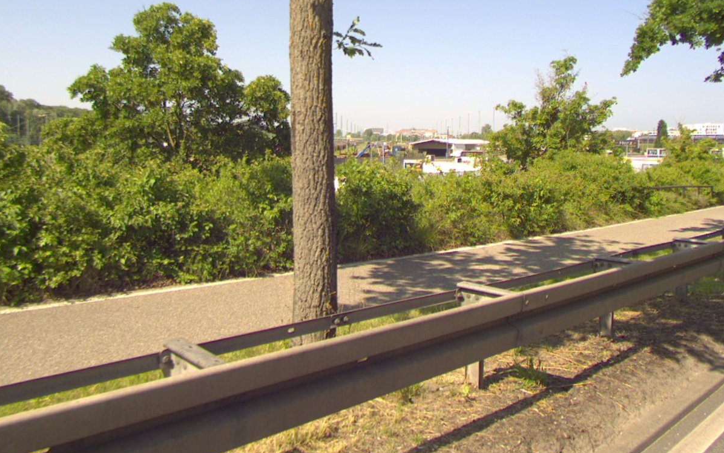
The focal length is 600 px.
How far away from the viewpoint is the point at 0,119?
20.3 feet

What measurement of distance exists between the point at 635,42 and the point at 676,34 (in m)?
0.82

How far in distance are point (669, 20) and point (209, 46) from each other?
390 inches

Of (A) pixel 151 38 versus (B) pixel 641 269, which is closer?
(B) pixel 641 269

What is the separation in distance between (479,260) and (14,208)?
6111mm

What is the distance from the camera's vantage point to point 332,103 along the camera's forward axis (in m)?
3.46

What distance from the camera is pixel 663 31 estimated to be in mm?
11821

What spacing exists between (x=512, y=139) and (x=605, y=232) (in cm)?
818

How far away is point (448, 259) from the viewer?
871 cm

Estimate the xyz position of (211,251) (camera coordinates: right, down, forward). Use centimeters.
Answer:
(-166, 26, 654)

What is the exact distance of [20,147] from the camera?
620 centimetres

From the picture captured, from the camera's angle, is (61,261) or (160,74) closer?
(61,261)

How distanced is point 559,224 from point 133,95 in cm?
914

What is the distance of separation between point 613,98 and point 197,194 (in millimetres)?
18156

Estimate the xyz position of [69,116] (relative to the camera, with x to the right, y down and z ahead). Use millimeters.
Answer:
(-6622, -2371, 12869)

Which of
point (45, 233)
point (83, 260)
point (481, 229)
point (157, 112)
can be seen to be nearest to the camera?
point (45, 233)

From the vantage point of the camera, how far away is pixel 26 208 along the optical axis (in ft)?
18.2

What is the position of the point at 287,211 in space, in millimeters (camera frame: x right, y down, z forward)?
(-946, -177, 7560)

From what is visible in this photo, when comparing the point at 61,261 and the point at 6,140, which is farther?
the point at 6,140

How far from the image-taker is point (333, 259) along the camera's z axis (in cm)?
794

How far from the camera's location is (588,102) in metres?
19.7

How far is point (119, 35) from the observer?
12134mm

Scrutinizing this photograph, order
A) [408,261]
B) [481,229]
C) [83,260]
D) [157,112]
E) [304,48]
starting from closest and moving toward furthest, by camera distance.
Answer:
[304,48]
[83,260]
[408,261]
[481,229]
[157,112]
